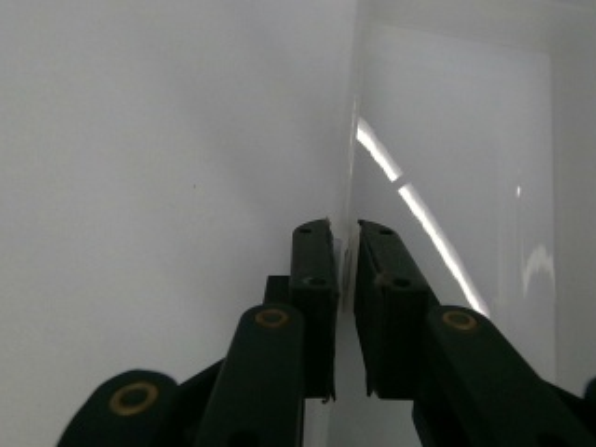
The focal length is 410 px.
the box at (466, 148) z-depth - 4 inches
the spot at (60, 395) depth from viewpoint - 4 inches
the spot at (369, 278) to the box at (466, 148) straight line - 2 inches
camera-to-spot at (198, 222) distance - 5 inches
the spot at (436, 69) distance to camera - 4 inches
